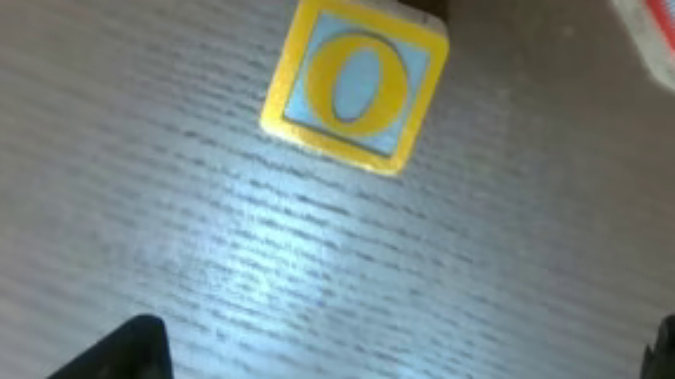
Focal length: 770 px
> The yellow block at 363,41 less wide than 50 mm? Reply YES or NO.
YES
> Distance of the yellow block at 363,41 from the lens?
Around 14.6 cm
